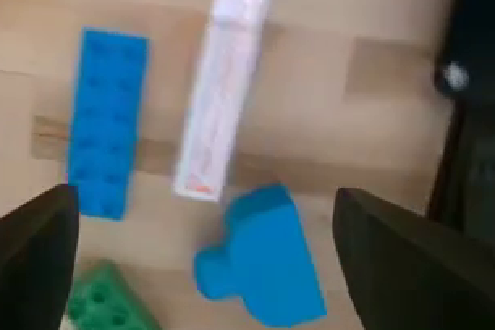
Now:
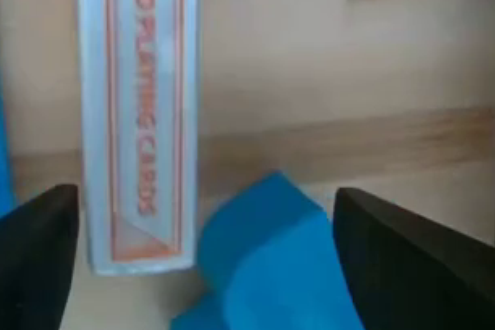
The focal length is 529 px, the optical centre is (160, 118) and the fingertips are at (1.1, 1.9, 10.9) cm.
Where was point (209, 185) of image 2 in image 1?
[238, 179]
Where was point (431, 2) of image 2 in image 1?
[396, 107]
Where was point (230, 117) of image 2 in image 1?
[258, 146]
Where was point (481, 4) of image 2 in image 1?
[428, 114]
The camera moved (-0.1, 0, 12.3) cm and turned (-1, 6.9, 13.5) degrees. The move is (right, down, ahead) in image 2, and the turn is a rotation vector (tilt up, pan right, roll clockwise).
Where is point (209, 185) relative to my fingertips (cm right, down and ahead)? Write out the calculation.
Same point in image 1: (238, 179)
Lens distortion: small, but the shift is too small to rely on once the turn is undone
Estimated depth: about 16.7 cm
Right of the camera = (x - centre x) * depth / focal length = (209 - 160) * 16.7 / 529 = 1.5 cm
Down from the camera = (y - centre y) * depth / focal length = (185 - 118) * 16.7 / 529 = 2.1 cm
From the fingertips = (right, down, depth) - fingertips = (1.5, 2.1, 16.7) - (1.1, 1.9, 10.9) = (0.4, 0.2, 5.8) cm
Between the fingers? no
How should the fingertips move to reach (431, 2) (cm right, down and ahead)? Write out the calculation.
Same point in image 1: (396, 107)
Lens distortion: small
Without the rotation = (396, 107) rotated by (1, -6.9, -13.5) degrees = (314, 53)
Parallax in x = 314 - 431 = -117 px
Pixels from centre = 314 - 160 = 154 px
Depth = (focal length * move right - pixels from centre * move ahead) / parallax = (529 * (-0.1) - 154 * 12.3) / (-117) = (-52.9 - 1894.2) / (-117) = -1947.1 / (-117) = 16.6 cm
Right of the camera = (x - centre x) * depth / focal length = (431 - 160) * 16.6 / 529 = 8.5 cm
Down from the camera = (y - centre y) * depth / focal length = (2 - 118) * 16.6 / 529 = -3.6 cm
From the fingertips = (right, down, depth) - fingertips = (8.5, -3.6, 16.6) - (1.1, 1.9, 10.9) = (7.4, -5.5, 5.7) cm
Between the fingers? no
